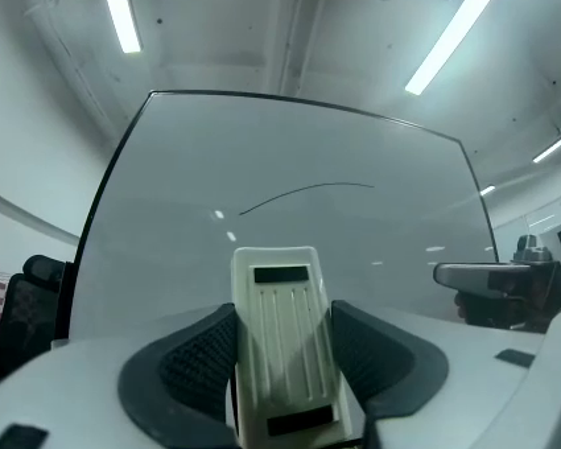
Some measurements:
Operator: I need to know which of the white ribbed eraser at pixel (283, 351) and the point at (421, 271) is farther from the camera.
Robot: point at (421, 271)
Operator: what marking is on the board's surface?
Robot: There's a single thin, dark curved line drawn on it.
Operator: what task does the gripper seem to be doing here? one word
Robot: Erasing
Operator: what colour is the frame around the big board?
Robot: Black
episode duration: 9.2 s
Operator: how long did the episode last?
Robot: The episode lasted 9.2 s.
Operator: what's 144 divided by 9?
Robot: 144 divided by 9 is 16.
